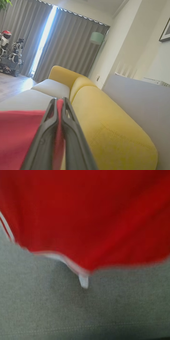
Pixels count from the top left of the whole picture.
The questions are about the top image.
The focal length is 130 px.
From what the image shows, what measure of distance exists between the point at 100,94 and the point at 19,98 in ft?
2.33

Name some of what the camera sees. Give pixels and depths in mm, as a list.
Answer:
- yellow back cushion [108, 123]: 526 mm

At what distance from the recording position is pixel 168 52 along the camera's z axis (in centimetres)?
128.4

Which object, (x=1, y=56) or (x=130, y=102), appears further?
(x=1, y=56)

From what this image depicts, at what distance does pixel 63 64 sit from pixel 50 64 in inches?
14.62

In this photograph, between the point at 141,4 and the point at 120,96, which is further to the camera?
the point at 141,4

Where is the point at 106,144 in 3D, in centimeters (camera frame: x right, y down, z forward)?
(7.8, 21.5, 48.1)

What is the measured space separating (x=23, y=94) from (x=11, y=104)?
336 millimetres

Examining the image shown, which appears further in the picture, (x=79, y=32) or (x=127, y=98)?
(x=79, y=32)

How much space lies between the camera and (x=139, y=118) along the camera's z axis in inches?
31.81

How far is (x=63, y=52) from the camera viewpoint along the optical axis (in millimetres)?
3563

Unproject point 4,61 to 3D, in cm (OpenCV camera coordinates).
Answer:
(-197.1, -59.1, 290.6)

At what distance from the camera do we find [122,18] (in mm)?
2416

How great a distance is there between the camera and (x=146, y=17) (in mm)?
1729

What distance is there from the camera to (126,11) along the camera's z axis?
91.02 inches

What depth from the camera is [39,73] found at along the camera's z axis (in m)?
3.56

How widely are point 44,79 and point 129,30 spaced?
100.61 inches

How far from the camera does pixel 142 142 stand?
20.06 inches
